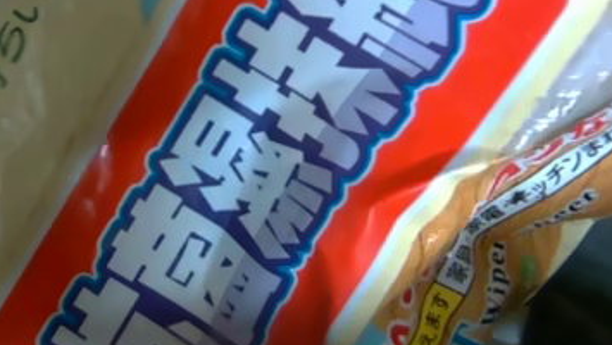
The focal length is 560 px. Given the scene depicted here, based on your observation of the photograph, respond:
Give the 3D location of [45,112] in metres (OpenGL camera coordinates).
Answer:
(-0.036, 0.008, -0.073)

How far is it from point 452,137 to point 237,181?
2.9 centimetres

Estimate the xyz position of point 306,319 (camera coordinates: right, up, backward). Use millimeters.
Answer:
(0, -20, -79)

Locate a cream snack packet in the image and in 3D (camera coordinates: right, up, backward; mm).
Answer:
(355, 161), at (6, 2, -76)

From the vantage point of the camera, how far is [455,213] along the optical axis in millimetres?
79

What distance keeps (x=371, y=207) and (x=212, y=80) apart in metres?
0.03

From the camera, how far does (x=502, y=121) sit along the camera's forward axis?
0.08 m

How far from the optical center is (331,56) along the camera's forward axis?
0.07 meters

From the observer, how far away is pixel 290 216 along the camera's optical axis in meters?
0.08

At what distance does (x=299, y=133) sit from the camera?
75mm

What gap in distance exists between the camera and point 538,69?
7.6cm

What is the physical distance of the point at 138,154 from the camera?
7.5 centimetres

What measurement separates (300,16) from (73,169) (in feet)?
0.12

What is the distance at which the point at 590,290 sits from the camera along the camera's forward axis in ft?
0.49

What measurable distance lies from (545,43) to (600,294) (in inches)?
3.83
